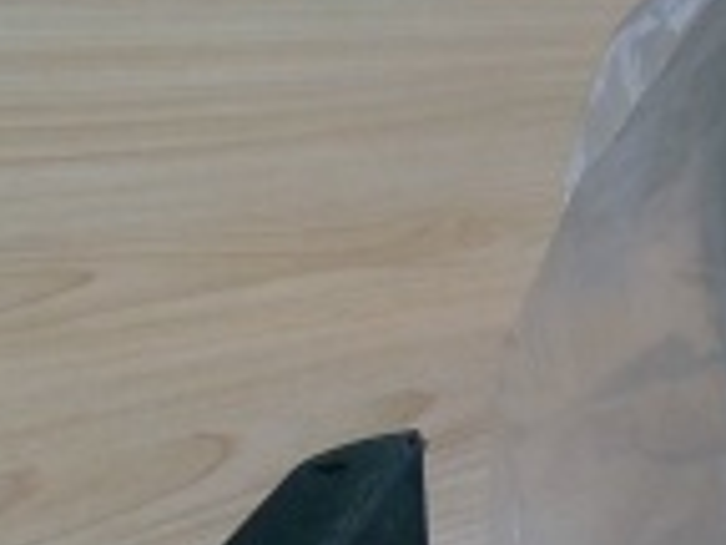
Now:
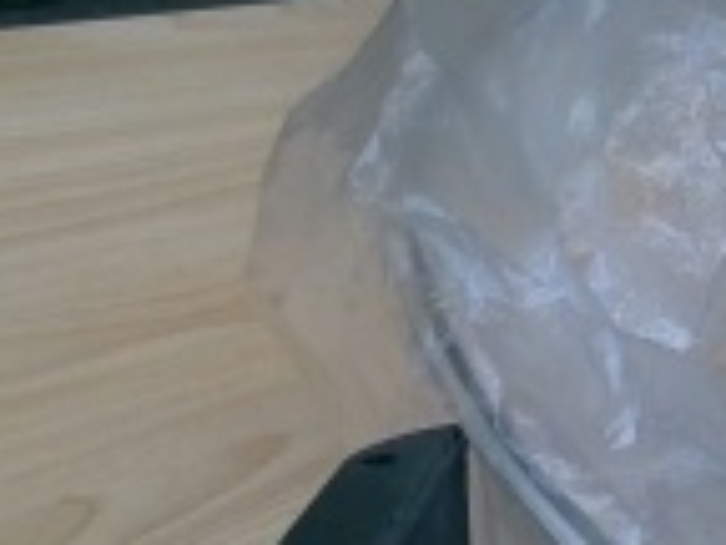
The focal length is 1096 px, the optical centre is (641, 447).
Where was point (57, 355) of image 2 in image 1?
[208, 279]
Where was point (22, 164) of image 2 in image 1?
[191, 73]
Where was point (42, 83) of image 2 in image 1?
out of view
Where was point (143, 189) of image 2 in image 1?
[310, 113]
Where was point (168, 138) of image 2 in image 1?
[339, 63]
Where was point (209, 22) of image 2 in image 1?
out of view
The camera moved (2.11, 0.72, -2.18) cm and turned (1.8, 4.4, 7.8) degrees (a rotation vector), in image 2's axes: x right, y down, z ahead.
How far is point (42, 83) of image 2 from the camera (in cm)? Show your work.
Same point in image 1: out of view, so can't triangulate
Estimated depth ≈ 38.9 cm
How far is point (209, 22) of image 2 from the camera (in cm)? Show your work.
Same point in image 1: out of view, so can't triangulate
Estimated depth ≈ 44.3 cm
